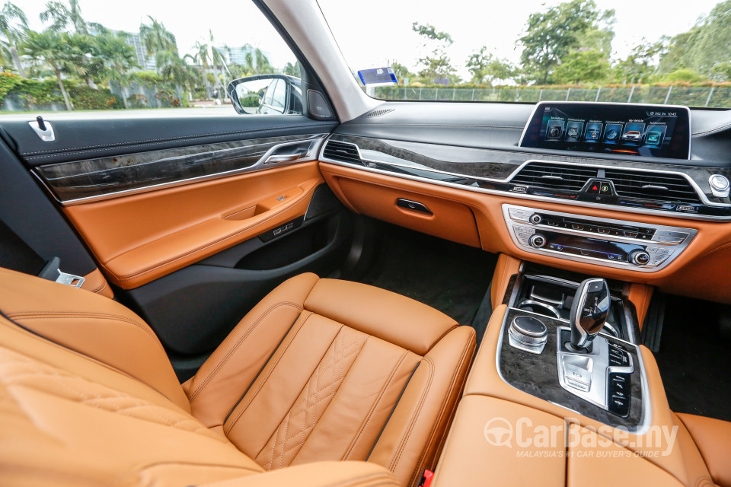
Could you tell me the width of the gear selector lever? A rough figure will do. 5 centimetres
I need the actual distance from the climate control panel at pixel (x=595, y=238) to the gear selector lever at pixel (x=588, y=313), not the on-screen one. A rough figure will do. 23 centimetres
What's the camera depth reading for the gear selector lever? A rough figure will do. 56 centimetres
